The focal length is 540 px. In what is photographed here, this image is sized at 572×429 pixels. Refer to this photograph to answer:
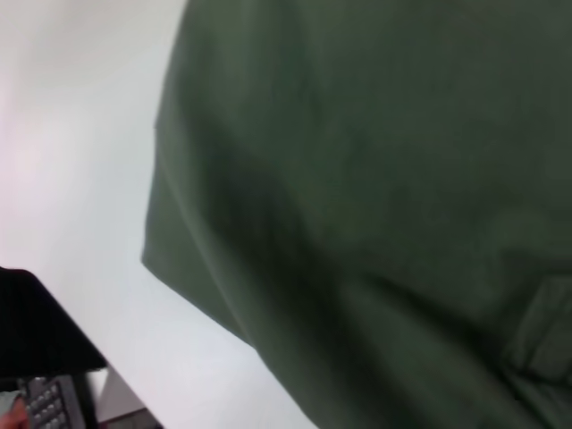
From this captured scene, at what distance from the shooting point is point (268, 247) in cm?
24.5

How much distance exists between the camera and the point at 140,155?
33.0 cm

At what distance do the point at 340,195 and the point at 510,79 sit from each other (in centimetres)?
7.9

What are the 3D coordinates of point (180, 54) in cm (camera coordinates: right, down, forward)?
(-5.4, -8.0, 26.9)

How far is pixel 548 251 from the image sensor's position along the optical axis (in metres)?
0.193

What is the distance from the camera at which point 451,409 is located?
0.679ft

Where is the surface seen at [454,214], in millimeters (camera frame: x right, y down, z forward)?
(63, -1, 210)

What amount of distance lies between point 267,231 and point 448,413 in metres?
0.105

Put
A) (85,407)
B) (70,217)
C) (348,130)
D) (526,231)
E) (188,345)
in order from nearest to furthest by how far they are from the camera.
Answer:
1. (526,231)
2. (348,130)
3. (188,345)
4. (70,217)
5. (85,407)

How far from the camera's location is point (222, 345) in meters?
0.283

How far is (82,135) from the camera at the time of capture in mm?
366

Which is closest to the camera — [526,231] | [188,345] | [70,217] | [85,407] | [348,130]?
[526,231]

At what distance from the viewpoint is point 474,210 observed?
20.6 centimetres

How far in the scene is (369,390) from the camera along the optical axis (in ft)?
0.728

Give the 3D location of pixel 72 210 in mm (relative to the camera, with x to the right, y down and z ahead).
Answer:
(-147, -4, 367)

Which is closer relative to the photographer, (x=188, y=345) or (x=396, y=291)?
(x=396, y=291)

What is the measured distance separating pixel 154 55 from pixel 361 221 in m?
0.176

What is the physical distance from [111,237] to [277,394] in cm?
15.0

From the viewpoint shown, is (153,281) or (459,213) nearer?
(459,213)

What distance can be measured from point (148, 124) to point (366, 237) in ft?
0.541

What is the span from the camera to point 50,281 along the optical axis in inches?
14.83

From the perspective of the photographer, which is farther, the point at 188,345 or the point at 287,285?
the point at 188,345

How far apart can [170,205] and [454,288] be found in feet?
0.511
